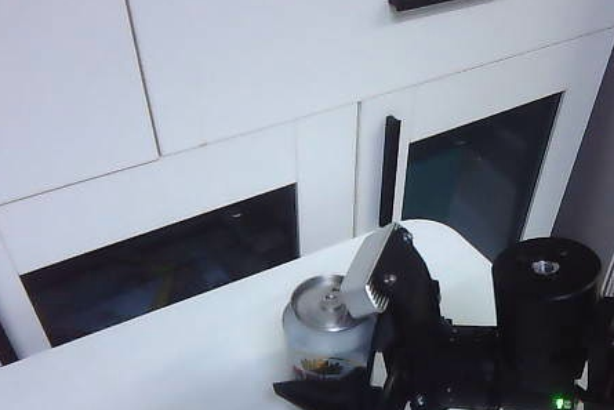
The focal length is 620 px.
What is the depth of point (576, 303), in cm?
34.6
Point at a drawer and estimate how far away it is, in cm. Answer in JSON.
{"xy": [287, 29], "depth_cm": 53.0}
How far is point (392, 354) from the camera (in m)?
0.41
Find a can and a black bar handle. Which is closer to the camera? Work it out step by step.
Can: pixel (330, 343), depth ≈ 40.8 cm
Black bar handle: pixel (413, 0), depth ≈ 57.6 cm
Depths: 40.8 < 57.6
Closer to the camera: can
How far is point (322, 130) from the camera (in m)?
0.62
